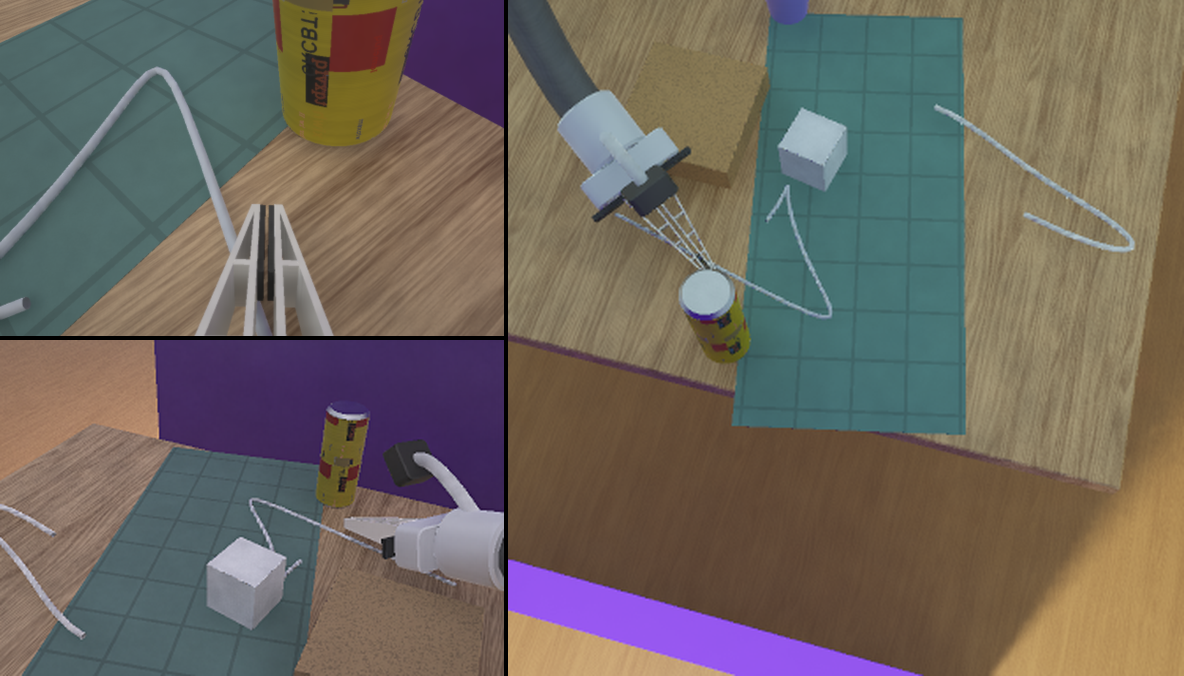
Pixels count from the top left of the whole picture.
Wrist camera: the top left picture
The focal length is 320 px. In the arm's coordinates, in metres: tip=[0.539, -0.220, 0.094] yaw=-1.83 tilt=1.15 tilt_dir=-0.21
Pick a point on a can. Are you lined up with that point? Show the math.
Can: pixel (347, 5)
Going straight down, the gripper lands at: (270, 234)
Gap right in the image ~ 0.028 m
Gap up in the image ~ 0.038 m
Image right, in the arm's axes = (cos(yaw), sin(yaw)) = (cos(-1.83), sin(-1.83)) = (-0.256, -0.967)
Image up, in the arm's axes = (-sin(yaw), cos(yaw)) = (0.967, -0.256)
Move = gap right * image right + gap up * image up = 0.028 * (-0.256, -0.967) + 0.038 * (0.967, -0.256) = (0.030, -0.037) m
Goal = tip + move = (0.539, -0.220) + (0.030, -0.037) = (0.569, -0.257) m
Distance to move = sqrt(0.030**2 + (-0.037)**2) = 0.048 m
Lined up (within 0.02 m)? 0.048 >= 0.02, so no
